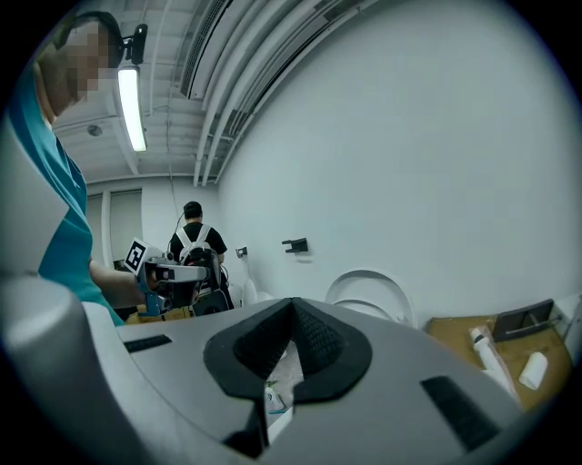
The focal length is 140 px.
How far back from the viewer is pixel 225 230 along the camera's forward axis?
2374 millimetres

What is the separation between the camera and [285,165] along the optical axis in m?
1.023

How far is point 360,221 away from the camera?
2.156 ft

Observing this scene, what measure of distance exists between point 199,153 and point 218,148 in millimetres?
342

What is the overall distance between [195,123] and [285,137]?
1.561 metres

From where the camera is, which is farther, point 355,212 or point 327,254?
point 327,254

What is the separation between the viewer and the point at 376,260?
611 millimetres

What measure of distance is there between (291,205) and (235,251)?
1.526 meters

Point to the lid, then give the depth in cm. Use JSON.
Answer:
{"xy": [369, 281], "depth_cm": 44.1}

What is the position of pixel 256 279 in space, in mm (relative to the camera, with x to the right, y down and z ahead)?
(-465, 617, 1658)

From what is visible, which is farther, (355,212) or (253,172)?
(253,172)

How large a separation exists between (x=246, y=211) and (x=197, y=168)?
1.270 m

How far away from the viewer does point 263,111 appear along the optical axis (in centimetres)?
115.9

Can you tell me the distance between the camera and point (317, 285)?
0.918 meters

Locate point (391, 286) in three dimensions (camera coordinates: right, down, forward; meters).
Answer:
(0.325, 0.186, 0.383)

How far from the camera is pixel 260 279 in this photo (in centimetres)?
158.7

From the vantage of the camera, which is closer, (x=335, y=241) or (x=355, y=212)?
(x=355, y=212)

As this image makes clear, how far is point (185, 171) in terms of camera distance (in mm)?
2104
